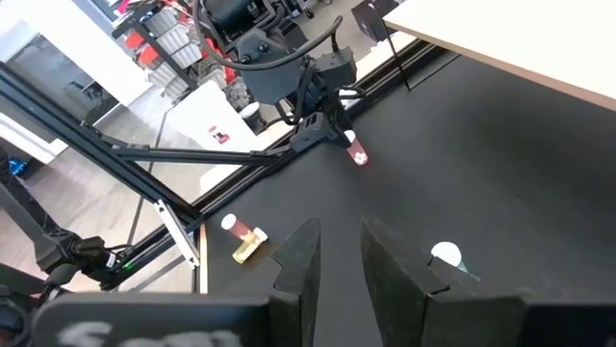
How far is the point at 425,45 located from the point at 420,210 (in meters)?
0.377

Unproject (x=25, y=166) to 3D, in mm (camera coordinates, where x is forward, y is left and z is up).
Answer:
(4801, 4447, 139)

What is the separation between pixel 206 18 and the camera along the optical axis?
0.367 m

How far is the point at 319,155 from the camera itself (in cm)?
60.9

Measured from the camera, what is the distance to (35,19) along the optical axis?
13.145 ft

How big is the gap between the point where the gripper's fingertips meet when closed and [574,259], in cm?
30.6

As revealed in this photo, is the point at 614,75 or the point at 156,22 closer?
the point at 614,75

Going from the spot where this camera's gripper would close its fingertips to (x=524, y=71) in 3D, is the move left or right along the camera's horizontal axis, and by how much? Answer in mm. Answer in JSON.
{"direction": "right", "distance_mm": 185}

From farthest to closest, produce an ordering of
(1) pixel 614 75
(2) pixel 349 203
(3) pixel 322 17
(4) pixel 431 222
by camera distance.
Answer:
1. (3) pixel 322 17
2. (2) pixel 349 203
3. (4) pixel 431 222
4. (1) pixel 614 75

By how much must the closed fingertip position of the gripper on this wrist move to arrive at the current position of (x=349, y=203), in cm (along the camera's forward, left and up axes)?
(37.8, -5.3, -2.6)

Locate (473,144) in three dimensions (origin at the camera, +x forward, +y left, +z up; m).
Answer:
(0.435, -0.231, 0.044)

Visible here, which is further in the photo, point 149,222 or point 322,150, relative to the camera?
point 149,222

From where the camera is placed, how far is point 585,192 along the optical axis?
1.052 feet

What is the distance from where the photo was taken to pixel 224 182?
27.54 inches

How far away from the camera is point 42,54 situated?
4284mm

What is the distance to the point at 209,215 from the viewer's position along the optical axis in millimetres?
678

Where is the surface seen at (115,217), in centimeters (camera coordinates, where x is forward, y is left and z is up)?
(312.7, 196.7, -42.8)

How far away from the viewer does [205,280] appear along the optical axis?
0.554 m

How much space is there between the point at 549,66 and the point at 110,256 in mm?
841

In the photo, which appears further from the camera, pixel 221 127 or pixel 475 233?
pixel 221 127

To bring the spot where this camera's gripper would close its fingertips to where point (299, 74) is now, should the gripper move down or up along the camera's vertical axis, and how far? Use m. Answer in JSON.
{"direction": "up", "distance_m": 0.135}

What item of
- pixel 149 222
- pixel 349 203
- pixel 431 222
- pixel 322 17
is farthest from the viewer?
pixel 322 17

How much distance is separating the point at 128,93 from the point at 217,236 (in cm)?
515.6

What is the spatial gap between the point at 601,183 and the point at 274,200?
46.1cm

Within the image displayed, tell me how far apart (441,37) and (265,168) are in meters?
0.403

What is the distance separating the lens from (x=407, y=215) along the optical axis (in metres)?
0.417

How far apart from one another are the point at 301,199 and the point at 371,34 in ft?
8.366
